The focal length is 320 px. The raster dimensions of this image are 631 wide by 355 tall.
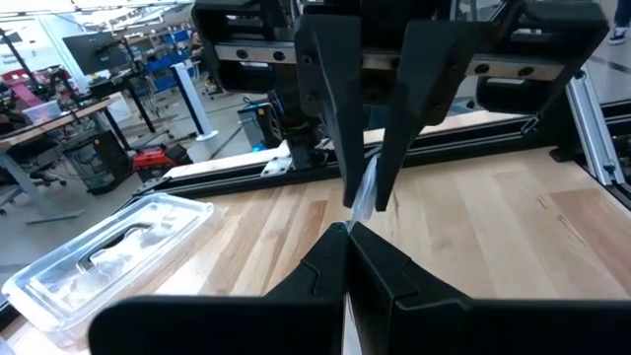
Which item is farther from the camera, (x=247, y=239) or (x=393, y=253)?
(x=247, y=239)

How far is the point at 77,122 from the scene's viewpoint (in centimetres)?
305.5

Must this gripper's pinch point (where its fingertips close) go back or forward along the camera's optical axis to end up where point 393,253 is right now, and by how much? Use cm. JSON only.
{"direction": "back", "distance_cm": 3.2}

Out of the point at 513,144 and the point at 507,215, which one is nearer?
the point at 507,215

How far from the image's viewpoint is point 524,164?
16.67 inches

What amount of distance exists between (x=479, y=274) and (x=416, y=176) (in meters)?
0.20

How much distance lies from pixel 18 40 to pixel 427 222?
4975 millimetres

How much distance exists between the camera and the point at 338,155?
0.445 ft

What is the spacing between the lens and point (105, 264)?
0.46 m

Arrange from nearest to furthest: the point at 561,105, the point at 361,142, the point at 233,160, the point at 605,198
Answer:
the point at 361,142 → the point at 605,198 → the point at 561,105 → the point at 233,160

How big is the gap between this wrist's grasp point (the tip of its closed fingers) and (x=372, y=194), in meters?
0.02

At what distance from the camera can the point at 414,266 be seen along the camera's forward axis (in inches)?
2.81

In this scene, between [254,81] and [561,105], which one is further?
[561,105]

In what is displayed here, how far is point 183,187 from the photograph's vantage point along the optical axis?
2.038 feet

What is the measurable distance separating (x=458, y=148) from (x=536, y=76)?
0.34 meters

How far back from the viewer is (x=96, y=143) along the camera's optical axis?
3152mm

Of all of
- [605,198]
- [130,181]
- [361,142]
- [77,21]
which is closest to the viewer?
[361,142]

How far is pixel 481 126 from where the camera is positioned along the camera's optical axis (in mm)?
501

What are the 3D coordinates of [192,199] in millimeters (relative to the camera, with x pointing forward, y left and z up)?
(599, 235, -37)

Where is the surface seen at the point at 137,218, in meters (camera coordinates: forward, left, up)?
(0.545, 0.309, -0.066)

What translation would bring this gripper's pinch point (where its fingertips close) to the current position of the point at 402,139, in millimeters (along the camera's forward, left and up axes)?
(19, -24, 35)

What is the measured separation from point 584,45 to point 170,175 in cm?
76.9

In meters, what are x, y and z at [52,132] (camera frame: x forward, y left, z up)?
(3.123, 2.620, 0.469)

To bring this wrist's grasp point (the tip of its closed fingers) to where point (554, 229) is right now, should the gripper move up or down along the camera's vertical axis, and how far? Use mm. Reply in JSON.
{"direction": "down", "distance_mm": 30}

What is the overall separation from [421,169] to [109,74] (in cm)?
419.2

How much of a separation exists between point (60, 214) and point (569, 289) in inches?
153.74

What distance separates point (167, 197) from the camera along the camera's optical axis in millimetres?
578
